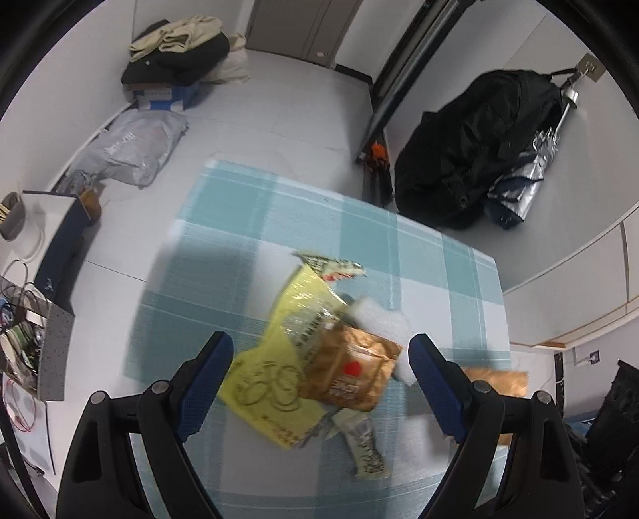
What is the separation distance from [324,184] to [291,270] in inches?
29.34

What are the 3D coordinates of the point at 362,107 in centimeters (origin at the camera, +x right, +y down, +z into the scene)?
(28.8, -107.6, 133.7)

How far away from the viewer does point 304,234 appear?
0.226 metres

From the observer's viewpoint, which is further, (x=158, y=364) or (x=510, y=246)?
(x=510, y=246)

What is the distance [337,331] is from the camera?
17.0 centimetres

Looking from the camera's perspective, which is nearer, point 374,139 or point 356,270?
point 356,270

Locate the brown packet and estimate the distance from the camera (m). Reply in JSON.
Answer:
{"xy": [352, 373], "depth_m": 0.167}

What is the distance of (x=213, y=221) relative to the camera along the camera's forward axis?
7.88 inches

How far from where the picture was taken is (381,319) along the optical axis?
0.176 m

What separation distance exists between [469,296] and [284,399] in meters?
0.253

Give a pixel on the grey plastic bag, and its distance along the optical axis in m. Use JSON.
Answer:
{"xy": [128, 148], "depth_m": 0.513}

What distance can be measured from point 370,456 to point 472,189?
1.403 ft

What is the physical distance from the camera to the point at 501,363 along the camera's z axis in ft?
0.812

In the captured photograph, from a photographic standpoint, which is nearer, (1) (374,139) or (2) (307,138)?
(1) (374,139)

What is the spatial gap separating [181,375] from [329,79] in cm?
204.2

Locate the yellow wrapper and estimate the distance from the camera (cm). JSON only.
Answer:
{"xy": [276, 383], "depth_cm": 15.8}

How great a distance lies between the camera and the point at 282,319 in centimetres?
18.0

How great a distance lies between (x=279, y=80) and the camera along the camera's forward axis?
3.951ft

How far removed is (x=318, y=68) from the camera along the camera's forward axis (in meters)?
1.520

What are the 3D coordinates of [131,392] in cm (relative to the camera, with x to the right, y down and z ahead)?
(-13.5, 8.7, 12.1)
